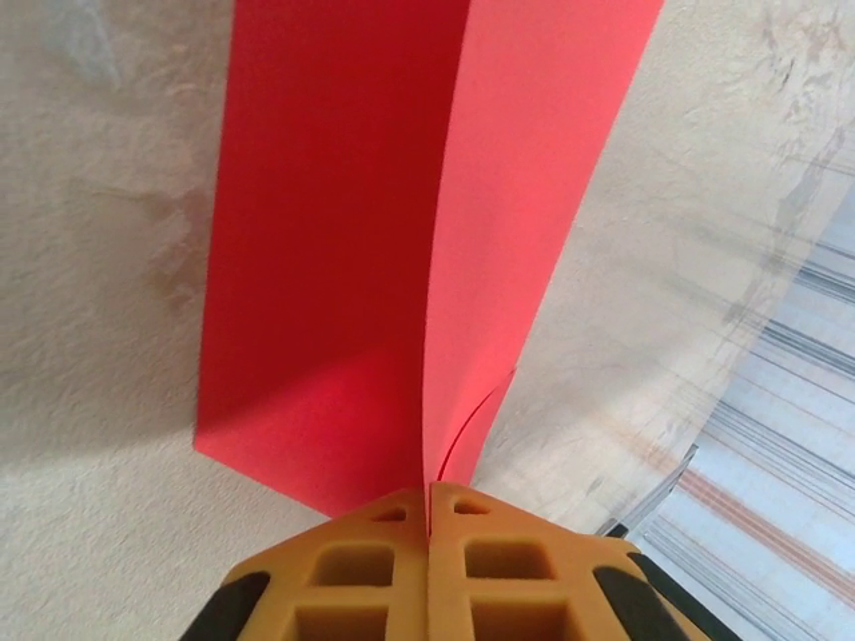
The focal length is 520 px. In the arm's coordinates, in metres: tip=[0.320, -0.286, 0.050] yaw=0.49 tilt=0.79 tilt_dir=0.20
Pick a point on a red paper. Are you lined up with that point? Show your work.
Red paper: pixel (414, 143)
Where the gripper would land, going straight down: (350, 436)
Error right in the picture ≈ 0.021 m
Error up in the picture ≈ 0.054 m
Picture right, in the arm's axes = (cos(yaw), sin(yaw)) = (cos(0.49), sin(0.49)) = (0.882, 0.471)
Picture up, in the arm's axes = (-sin(yaw), cos(yaw)) = (-0.471, 0.882)
Move = error right · picture right + error up · picture up = 0.021 · (0.882, 0.471) + 0.054 · (-0.471, 0.882) = (-0.007, 0.058) m
Goal = tip + move = (0.320, -0.286) + (-0.007, 0.058) = (0.313, -0.228) m
Distance to move = √((-0.007)² + 0.058²) = 0.058 m
Lined up (within 0.02 m)? 0.058 ≥ 0.02, so no
